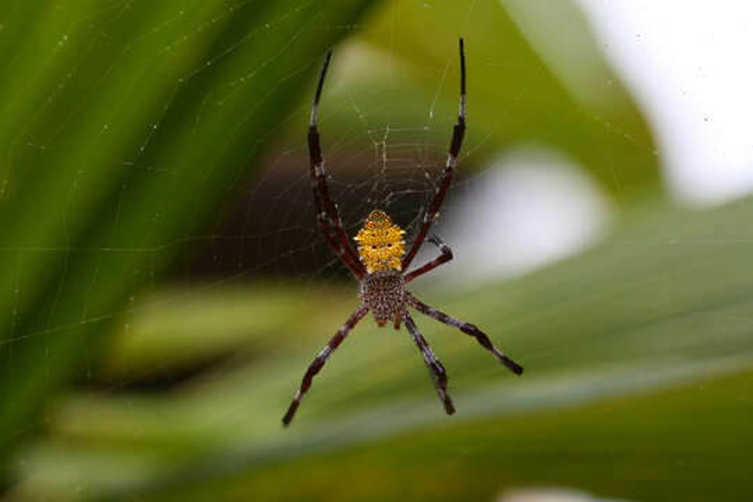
Compute the depth of the garden spider at x=386, y=260 in camera coordinates. Roughly is fine.
Answer: About 151mm.
Does pixel x=13, y=388 lie farther from the camera than pixel x=456, y=27?
Answer: No.
What distance is there between the garden spider at x=386, y=260 and pixel x=56, y=207? Roughly is fine.
Answer: Close to 63mm.
Find the real distance, not the image one, between pixel x=13, y=388 and pixel x=456, y=27. Roughly is fine.
Answer: My estimate is 73mm.
Tell me the distance from the camera to pixel x=52, y=229. Roughly is fine.
Answer: Pixel x=52, y=229 sits about 97mm away.
Depth of pixel x=56, y=207 from the viewer? Roughly is fine.
Answer: The camera is 96mm from pixel x=56, y=207.
